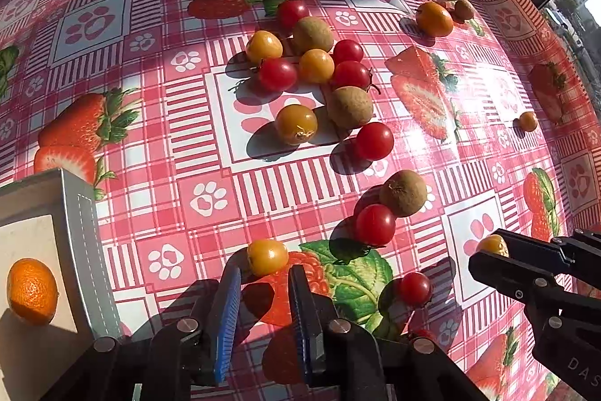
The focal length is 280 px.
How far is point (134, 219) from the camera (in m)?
0.140
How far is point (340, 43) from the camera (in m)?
0.156
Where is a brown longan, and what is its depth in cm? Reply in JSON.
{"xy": [404, 193], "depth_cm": 13.4}
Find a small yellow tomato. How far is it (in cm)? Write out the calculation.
Position in the image: (267, 256)
Opposite edges: (249, 260), (288, 252)
Span in the image = sqrt((288 - 249)^2 + (260 - 252)^2) = 40 px
Physical span ≈ 1.9 cm
Depth = focal length * physical span / span in the image = 280 * 1.9 / 40 = 13.3 cm
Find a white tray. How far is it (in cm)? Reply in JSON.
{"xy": [81, 219], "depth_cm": 11.6}
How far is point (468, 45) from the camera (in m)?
0.197
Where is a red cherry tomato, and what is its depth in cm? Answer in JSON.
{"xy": [375, 224], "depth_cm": 13.4}
